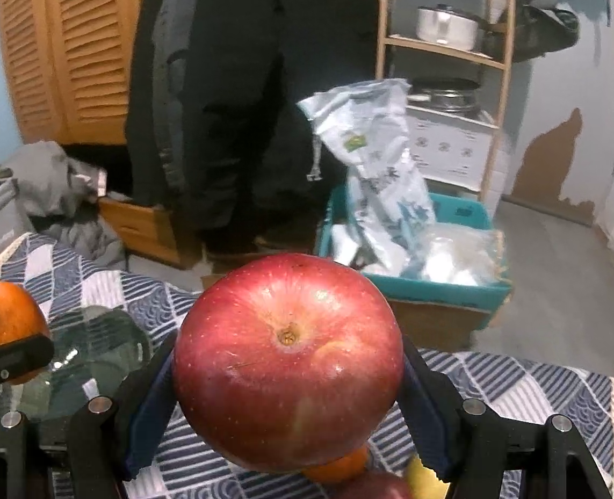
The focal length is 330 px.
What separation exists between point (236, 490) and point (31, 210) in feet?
3.000

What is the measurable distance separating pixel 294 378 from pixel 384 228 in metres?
0.544

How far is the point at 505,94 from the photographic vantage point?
582 millimetres

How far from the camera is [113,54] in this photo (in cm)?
60.8

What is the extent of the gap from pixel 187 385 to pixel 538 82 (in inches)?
66.04

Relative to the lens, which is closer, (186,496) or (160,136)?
(186,496)

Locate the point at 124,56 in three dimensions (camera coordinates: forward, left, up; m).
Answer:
(0.606, 0.428, 0.466)

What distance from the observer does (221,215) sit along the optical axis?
0.668 metres

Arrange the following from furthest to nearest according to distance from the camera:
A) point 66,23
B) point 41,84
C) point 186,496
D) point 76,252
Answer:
point 41,84 → point 66,23 → point 76,252 → point 186,496

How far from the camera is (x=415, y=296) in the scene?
537 millimetres

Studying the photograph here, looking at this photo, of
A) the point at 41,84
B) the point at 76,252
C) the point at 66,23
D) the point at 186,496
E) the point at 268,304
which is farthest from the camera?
the point at 41,84

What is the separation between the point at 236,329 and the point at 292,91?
56.4cm

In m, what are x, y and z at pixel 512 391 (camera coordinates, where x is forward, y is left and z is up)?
(0.332, -0.262, -0.176)

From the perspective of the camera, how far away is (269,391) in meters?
0.076

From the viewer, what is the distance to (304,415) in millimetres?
75

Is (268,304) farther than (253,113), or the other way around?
(253,113)

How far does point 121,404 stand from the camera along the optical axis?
6.8cm

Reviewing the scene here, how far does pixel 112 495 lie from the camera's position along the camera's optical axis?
42 mm

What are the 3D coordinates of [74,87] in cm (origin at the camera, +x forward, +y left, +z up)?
(69.5, 65.8, 47.2)

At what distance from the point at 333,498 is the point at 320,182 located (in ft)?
1.818

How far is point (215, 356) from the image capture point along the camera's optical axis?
82 mm

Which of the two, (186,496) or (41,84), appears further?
(41,84)

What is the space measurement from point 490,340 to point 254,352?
3.254 feet
